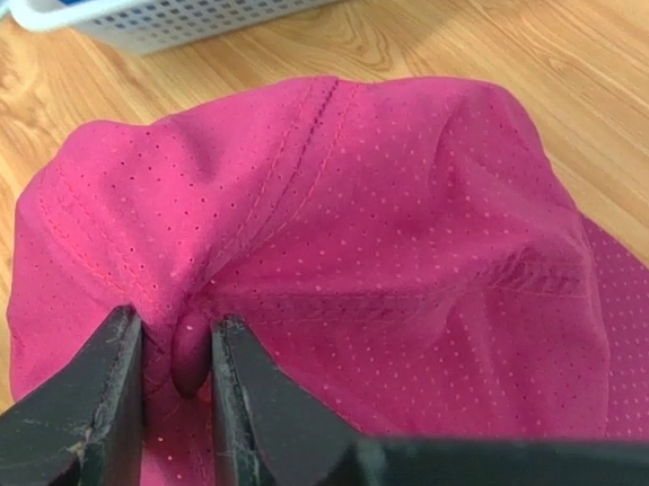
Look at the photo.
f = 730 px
Input: Which one is closer to the lens, the magenta cap at pixel (x=385, y=202) or the spot at (x=64, y=2), in this image?
Output: magenta cap at pixel (x=385, y=202)
Input: Which is closer: the spot at (x=257, y=140), the spot at (x=532, y=334)?
Output: spot at (x=257, y=140)
Input: Relative to the camera, is the spot at (x=394, y=185) farther off than the spot at (x=571, y=378)?
Output: no
Input: What's the camera depth reading for the spot at (x=608, y=38) (cm)?
Output: 45.3
Input: how far away is the spot at (x=458, y=418) from the camera in this shot
Report lengths in cm.
Output: 17.7
Input: Give me the direct distance from the magenta cap at pixel (x=385, y=202) to the spot at (x=458, y=418). Report lengths in cm.
Output: 5.3
